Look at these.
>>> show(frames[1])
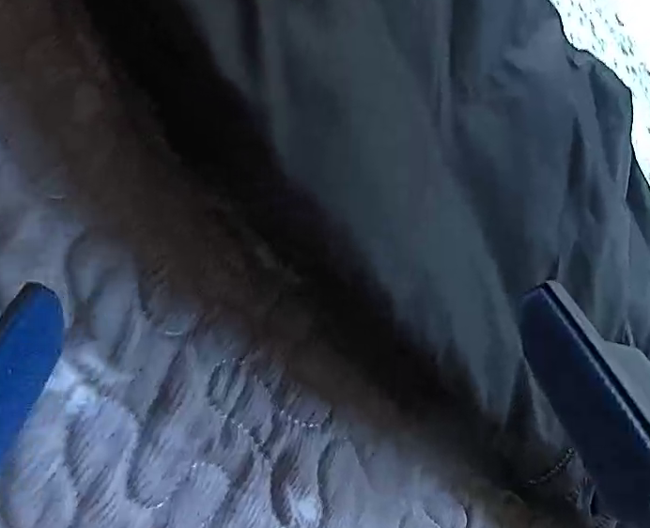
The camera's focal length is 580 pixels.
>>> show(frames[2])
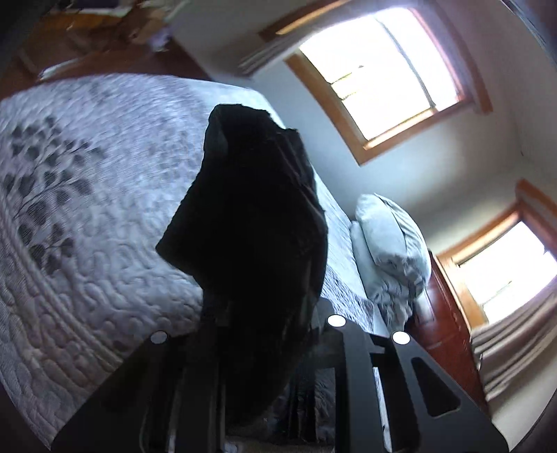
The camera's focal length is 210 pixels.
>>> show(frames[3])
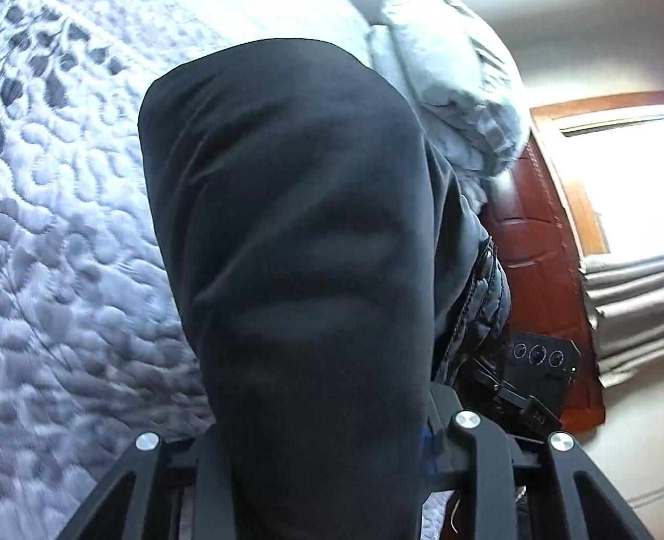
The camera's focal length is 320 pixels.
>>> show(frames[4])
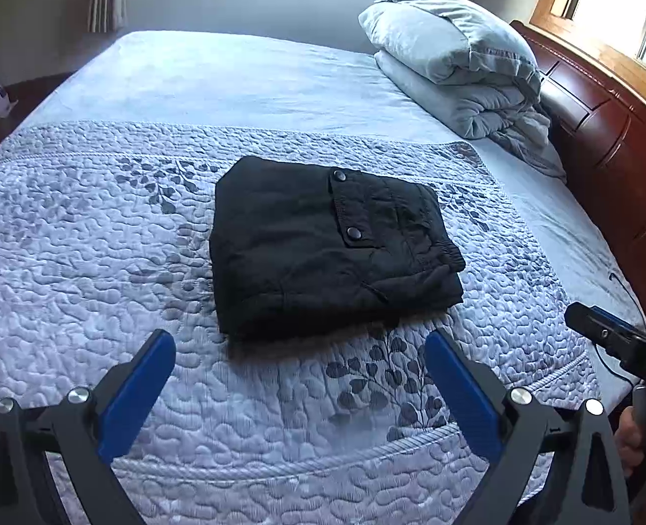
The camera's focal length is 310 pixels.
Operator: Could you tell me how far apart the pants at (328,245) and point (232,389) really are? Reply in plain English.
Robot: That's roughly 179 mm.
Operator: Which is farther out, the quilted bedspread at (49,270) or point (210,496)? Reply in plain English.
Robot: The quilted bedspread at (49,270) is the more distant one.
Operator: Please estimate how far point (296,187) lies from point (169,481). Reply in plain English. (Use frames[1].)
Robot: That's roughly 86 mm.
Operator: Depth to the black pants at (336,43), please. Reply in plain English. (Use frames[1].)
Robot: Maybe 146 mm.
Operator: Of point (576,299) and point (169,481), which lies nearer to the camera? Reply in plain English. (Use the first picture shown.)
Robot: Going with point (169,481).
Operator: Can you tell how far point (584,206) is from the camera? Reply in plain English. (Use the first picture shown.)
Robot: Somewhere near 244 mm.
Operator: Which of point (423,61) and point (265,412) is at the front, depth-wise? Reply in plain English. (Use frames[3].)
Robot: Point (265,412) sits closer.
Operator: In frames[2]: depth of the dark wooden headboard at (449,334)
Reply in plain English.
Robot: About 1043 mm from the camera.
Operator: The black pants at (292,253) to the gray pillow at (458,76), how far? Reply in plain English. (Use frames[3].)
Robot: The distance is about 938 mm.
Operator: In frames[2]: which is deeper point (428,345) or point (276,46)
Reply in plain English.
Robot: That would be point (276,46).
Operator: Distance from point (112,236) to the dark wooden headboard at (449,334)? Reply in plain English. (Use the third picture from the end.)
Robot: Roughly 1825 mm in a straight line.
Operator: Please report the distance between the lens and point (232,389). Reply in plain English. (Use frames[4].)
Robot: 277 mm.
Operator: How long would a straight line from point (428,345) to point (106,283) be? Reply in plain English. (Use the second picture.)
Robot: About 1723 mm apart.
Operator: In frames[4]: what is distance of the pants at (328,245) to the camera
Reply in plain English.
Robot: The depth is 327 mm.
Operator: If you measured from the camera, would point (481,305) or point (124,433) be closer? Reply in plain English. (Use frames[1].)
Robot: Point (124,433) is nearer.
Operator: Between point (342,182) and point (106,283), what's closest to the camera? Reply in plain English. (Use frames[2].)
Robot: Point (106,283), by the look of it.
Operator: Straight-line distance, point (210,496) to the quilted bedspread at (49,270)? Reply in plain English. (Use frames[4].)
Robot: The distance is about 330 mm.
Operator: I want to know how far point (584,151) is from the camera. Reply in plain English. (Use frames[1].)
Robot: Around 250 mm.
